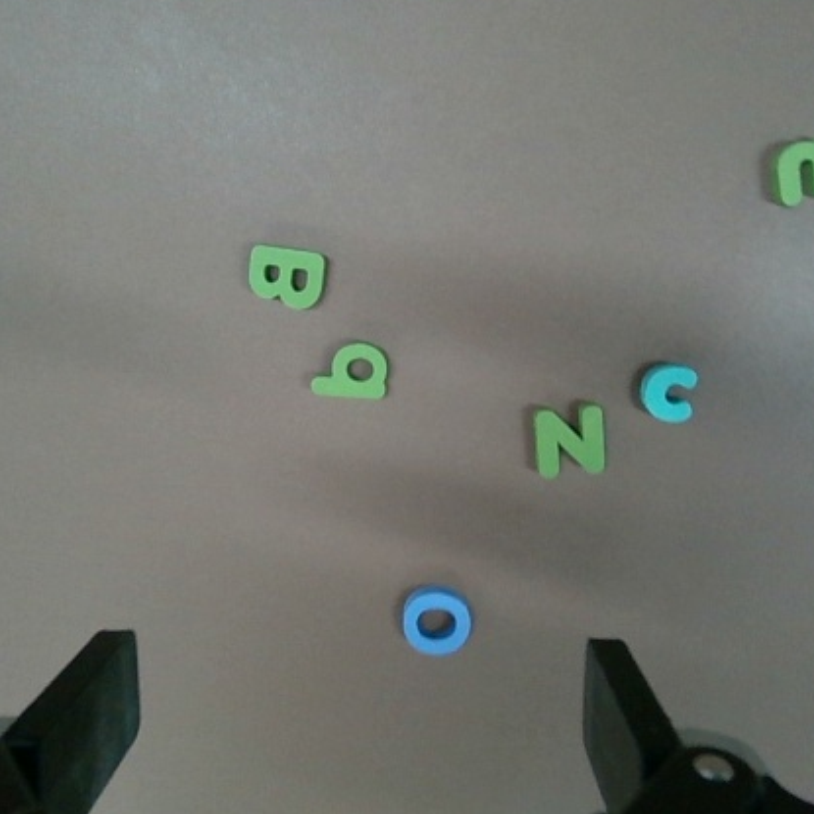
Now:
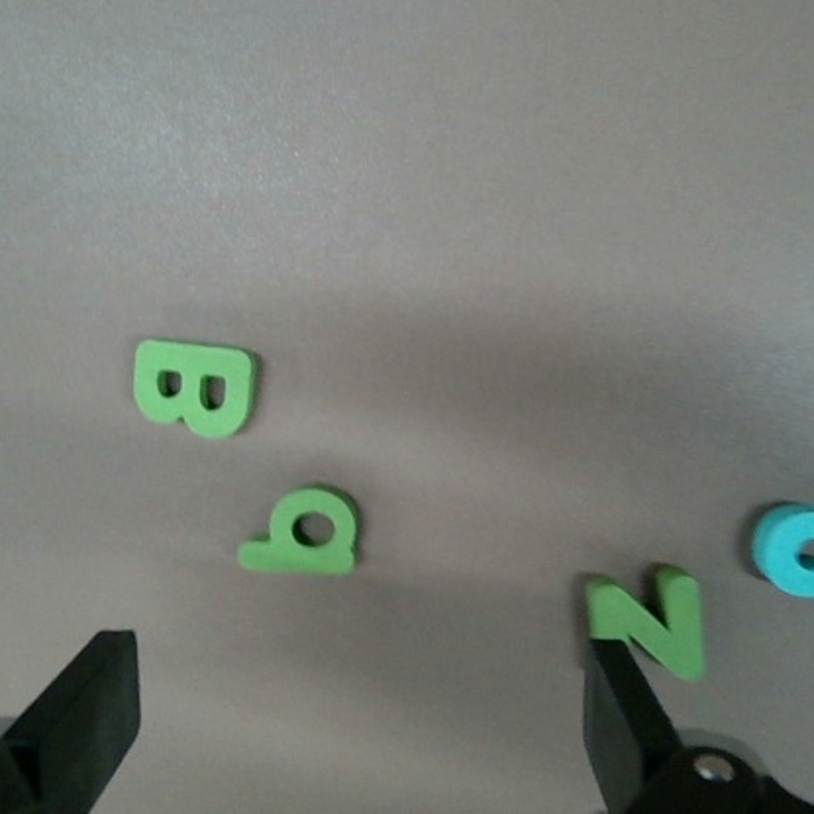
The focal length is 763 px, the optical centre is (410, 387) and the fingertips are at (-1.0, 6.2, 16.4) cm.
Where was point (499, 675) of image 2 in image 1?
[476, 470]
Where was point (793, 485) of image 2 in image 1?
[666, 351]
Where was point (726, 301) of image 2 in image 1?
[628, 231]
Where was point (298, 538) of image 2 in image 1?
[350, 375]
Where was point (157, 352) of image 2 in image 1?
[265, 253]
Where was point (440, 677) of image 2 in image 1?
[438, 470]
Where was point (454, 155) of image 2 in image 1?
[456, 131]
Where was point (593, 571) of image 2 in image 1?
[538, 403]
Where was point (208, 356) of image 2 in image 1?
[297, 256]
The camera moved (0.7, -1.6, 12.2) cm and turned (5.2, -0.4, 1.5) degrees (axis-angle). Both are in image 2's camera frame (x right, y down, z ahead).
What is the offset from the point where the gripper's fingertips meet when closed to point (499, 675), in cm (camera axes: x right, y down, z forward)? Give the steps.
In image 1: (476, 470)
Lens distortion: small
Without the rotation = (476, 470) rotated by (-5.2, 0.4, -1.5) degrees = (485, 539)
Shift in y = 539 − 675 = -136 px
Pixels from centre = 539 − 387 = 152 px
Depth = (focal length × move down − pixels from centre × move ahead) / shift = (763 × (-1.6) − 152 × 12.2) / (-136) = (-1220.8 − 1854.4) / (-136) = -3075.2 / (-136) = 22.6 cm
Right of the camera = (x − centre x) × depth / focal length = (499 − 410) × 22.6 / 763 = 2.6 cm
Down from the camera = (y − centre y) × depth / focal length = (675 − 387) × 22.6 / 763 = 8.5 cm
From the fingertips = (right, down, depth) − fingertips = (2.6, 8.5, 22.6) − (-1.0, 6.2, 16.4) = (3.6, 2.3, 6.2) cm
If I closed now, would that point be between the fingertips? no
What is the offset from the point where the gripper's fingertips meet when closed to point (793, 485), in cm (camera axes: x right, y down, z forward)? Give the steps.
In image 1: (666, 351)
Lens distortion: small
Without the rotation = (666, 351) rotated by (-5.2, 0.4, -1.5) degrees = (672, 414)
Shift in x = 672 − 793 = -121 px
Pixels from centre = 672 − 410 = 262 px
Depth = (focal length × move right − pixels from centre × move ahead) / shift = (763 × 0.7 − 262 × 12.2) / (-121) = (534.1 − 3196.4) / (-121) = -2662.3 / (-121) = 22.0 cm
Right of the camera = (x − centre x) × depth / focal length = (793 − 410) × 22.0 / 763 = 11.0 cm
Down from the camera = (y − centre y) × depth / focal length = (485 − 387) × 22.0 / 763 = 2.8 cm
From the fingertips = (right, down, depth) − fingertips = (11.0, 2.8, 22.0) − (-1.0, 6.2, 16.4) = (12.0, -3.4, 5.6) cm
If I closed now, would that point be between the fingertips? no
